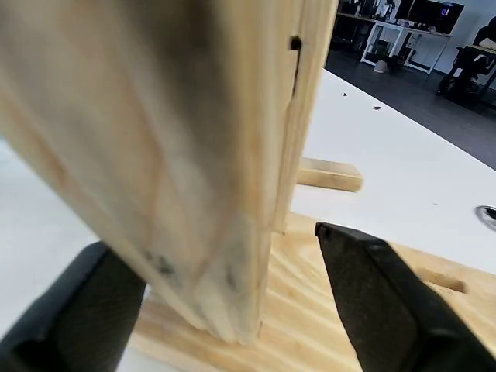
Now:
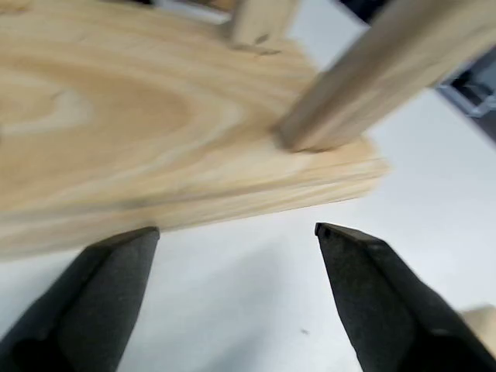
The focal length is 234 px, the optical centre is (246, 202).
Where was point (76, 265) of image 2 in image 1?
on the gripper
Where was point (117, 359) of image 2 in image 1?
on the gripper
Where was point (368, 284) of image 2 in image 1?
on the gripper
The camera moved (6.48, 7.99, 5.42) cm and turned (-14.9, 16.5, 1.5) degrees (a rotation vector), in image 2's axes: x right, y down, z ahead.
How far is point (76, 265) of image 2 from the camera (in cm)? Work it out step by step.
Match in image 1: it moves with the camera, so can't triangulate
Depth by eye ≈ 6.3 cm
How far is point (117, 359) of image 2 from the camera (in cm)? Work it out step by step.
Match in image 1: it moves with the camera, so can't triangulate
Depth by eye ≈ 6.8 cm
